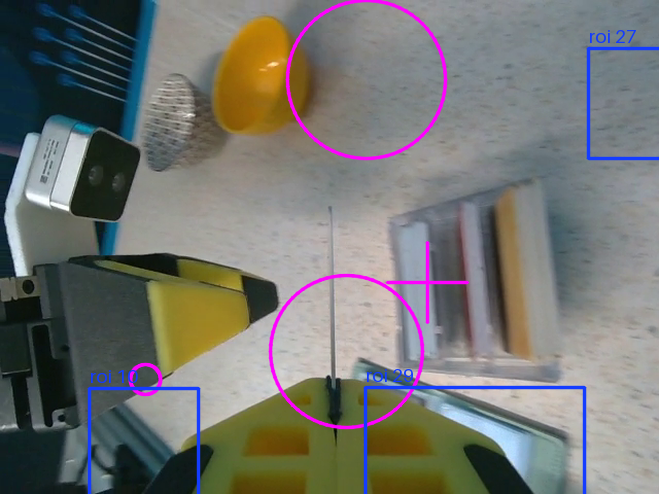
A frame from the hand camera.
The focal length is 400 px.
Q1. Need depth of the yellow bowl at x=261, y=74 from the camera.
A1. 42.1 cm.

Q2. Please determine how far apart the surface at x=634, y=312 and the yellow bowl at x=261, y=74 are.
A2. 38.3 cm.

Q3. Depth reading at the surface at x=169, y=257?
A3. 23.1 cm.

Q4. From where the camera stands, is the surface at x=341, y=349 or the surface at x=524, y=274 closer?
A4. The surface at x=524, y=274.

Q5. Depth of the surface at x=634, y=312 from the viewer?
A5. 22.4 cm.

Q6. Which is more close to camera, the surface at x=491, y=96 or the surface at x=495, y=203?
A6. The surface at x=495, y=203.

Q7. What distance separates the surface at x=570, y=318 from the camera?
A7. 24.4 cm.

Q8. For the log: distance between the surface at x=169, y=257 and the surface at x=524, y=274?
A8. 19.1 cm.

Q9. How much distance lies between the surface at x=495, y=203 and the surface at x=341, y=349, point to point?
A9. 19.0 cm.

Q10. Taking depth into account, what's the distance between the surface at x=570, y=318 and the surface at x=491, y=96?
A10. 16.2 cm.

